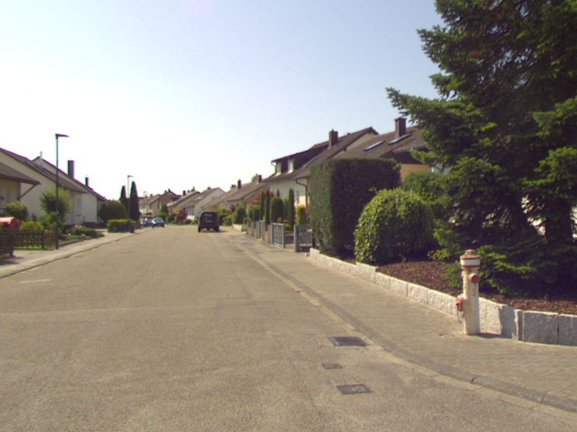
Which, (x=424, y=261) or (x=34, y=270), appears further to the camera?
(x=34, y=270)

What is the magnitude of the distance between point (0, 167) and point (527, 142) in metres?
40.7

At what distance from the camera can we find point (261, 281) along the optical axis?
15.0m

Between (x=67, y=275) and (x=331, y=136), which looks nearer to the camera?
(x=67, y=275)

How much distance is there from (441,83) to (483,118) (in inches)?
100

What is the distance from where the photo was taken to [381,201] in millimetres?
14833

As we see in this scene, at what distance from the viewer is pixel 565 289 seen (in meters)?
9.33

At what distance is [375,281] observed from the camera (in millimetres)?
12793

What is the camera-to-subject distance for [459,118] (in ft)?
31.1

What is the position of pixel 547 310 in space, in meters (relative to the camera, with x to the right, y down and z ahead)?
(3.44, 1.22, 7.79)

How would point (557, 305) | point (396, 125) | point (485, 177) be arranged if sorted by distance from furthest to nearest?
point (396, 125)
point (485, 177)
point (557, 305)

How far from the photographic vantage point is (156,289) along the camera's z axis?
1336 cm

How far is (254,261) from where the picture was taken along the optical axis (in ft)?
72.7

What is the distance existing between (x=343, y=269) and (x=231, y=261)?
693cm

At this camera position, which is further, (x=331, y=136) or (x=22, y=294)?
(x=331, y=136)

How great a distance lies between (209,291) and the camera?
13.0m

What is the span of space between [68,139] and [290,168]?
108 feet

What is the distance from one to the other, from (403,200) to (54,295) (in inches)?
313

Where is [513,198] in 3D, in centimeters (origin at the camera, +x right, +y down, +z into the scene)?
(366, -28, 960)

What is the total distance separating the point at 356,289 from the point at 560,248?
4.67m

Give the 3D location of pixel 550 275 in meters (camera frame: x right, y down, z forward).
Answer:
(3.86, 0.85, 8.61)

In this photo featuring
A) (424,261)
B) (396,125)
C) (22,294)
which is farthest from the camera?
(396,125)

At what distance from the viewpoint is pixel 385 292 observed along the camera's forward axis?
11.7 meters
